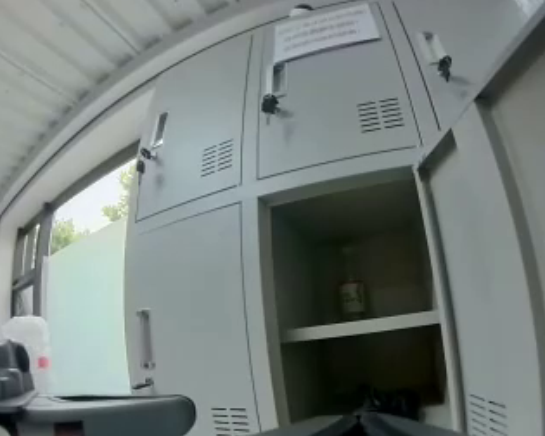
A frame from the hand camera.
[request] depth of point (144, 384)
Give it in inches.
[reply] 16.0 in.
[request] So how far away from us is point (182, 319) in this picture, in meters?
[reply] 0.419 m.
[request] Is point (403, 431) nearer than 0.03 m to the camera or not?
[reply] No.
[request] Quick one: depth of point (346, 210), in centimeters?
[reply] 47.3 cm.
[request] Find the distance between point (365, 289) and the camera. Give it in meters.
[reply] 0.641 m.
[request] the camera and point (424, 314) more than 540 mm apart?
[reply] No.
